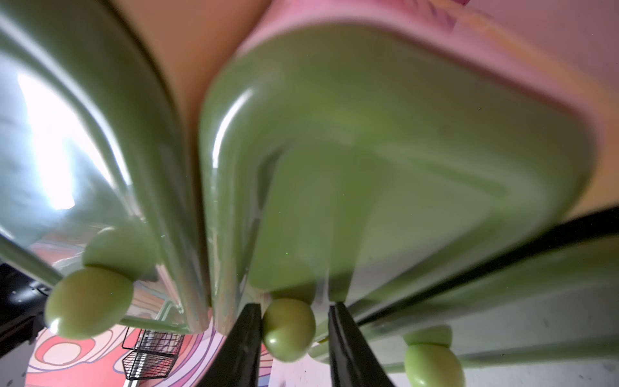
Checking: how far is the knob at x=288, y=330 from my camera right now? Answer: 3.3 inches
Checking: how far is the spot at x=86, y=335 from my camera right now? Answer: 3.1 inches
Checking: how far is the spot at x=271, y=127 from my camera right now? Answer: 1.7 inches
